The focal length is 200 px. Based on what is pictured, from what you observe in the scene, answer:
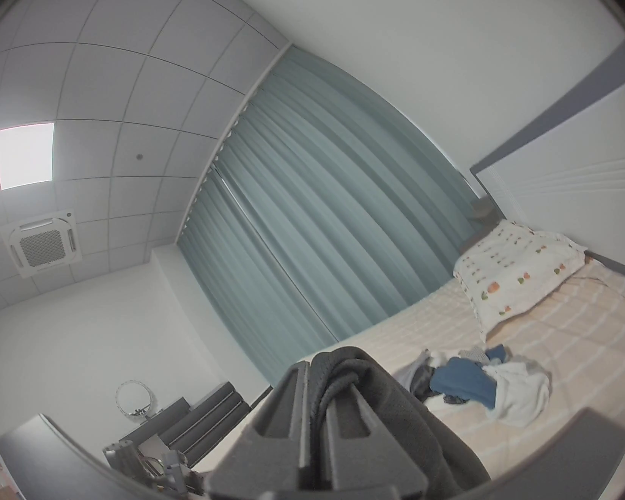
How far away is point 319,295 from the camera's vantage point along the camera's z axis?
6.077ft

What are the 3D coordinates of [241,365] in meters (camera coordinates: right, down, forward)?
(-1.064, 1.705, 2.545)

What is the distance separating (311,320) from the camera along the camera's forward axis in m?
1.948

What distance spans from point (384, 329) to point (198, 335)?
8.361 feet

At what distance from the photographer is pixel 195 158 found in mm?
2039

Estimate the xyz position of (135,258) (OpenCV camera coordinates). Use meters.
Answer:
(-2.854, 0.097, 2.487)

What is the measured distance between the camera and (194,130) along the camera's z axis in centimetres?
172.3

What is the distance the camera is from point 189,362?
232.7 cm

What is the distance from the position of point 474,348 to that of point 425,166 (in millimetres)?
1262

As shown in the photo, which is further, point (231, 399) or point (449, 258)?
point (231, 399)

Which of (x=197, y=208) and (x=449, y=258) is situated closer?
(x=449, y=258)

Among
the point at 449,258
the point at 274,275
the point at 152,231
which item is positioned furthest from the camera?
the point at 152,231

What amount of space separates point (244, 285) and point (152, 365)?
1.813 metres

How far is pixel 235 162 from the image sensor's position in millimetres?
2069

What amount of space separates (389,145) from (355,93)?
54.0cm

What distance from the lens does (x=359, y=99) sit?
135.7 centimetres

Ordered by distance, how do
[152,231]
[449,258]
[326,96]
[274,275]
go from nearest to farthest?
1. [449,258]
2. [326,96]
3. [274,275]
4. [152,231]

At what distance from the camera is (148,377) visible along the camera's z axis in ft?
5.998

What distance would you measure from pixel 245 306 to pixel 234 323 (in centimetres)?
46.6

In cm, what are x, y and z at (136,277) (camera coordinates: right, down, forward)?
(-286.3, 41.4, 250.4)

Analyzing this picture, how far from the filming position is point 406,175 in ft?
4.371

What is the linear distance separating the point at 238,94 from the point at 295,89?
0.643 meters
